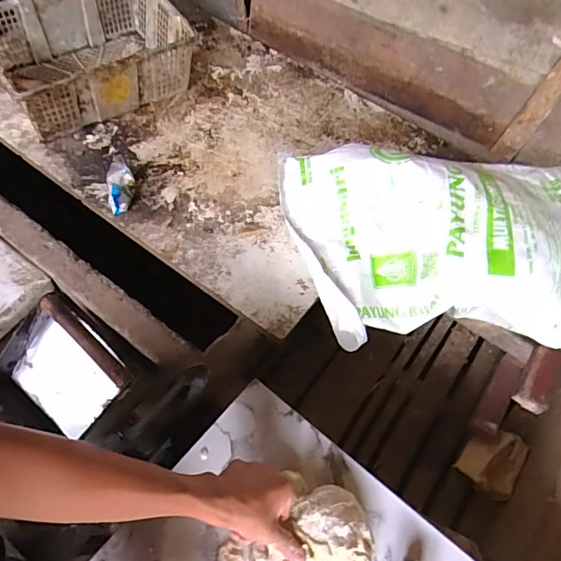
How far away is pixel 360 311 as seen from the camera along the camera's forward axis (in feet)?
2.953

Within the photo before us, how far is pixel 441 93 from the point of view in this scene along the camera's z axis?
1302mm

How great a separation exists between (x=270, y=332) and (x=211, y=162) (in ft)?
1.526

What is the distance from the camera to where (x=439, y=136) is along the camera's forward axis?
1.296 m

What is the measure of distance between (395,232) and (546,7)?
2.055 ft

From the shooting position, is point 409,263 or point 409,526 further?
point 409,263

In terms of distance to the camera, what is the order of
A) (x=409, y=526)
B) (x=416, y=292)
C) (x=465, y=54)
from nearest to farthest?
(x=409, y=526) → (x=416, y=292) → (x=465, y=54)

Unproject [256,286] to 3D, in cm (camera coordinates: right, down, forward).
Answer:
(-5.2, 1.5, 96.4)

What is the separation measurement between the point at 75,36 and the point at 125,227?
2.074ft

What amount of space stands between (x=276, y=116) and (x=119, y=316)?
0.676 meters

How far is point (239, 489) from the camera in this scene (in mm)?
465

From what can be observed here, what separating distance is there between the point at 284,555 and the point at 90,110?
1.028 meters

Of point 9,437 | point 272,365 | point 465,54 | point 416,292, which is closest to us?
point 9,437

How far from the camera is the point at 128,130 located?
114.0cm

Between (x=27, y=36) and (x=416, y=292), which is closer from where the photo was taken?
(x=416, y=292)

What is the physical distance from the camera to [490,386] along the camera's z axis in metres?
1.055

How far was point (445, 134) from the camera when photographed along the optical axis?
134.5cm

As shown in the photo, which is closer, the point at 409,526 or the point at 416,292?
the point at 409,526

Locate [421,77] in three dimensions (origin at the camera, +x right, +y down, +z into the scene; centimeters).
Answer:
(37.4, -54.4, 129.5)

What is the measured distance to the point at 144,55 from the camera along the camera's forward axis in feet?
3.456

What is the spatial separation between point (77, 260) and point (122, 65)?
1.483ft

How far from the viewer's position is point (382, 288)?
0.949m

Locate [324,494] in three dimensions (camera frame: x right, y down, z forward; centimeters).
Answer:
(5.2, 25.8, 54.6)
